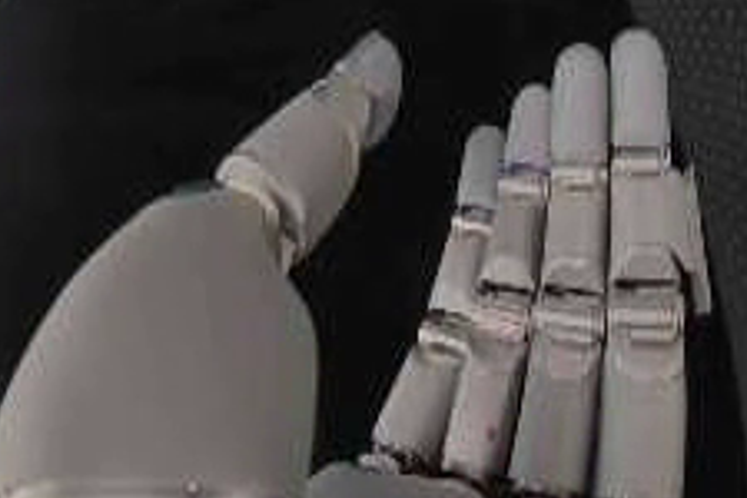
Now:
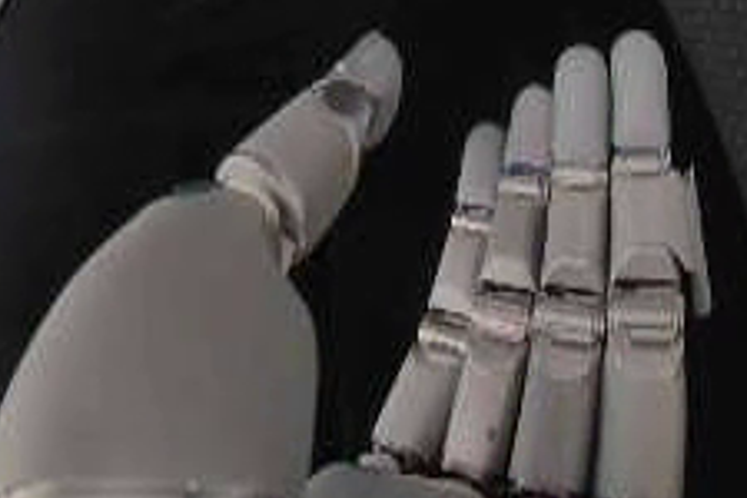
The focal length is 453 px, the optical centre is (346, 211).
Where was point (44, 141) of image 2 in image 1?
[35, 122]
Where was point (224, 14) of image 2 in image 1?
[223, 18]
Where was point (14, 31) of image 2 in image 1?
[13, 5]
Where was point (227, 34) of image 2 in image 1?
[225, 39]
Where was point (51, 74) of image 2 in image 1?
[46, 55]
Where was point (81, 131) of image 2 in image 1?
[72, 117]
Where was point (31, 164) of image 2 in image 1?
[20, 144]
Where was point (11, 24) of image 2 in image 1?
out of view
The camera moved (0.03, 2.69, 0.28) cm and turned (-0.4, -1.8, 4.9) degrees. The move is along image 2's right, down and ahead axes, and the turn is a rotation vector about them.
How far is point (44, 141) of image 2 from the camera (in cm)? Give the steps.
Same point in image 1: (35, 122)
Lens distortion: too large to triangulate
Depth ~ 116.8 cm
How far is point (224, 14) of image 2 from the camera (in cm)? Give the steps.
Same point in image 1: (223, 18)
Lens distortion: too large to triangulate
Depth ~ 101.0 cm
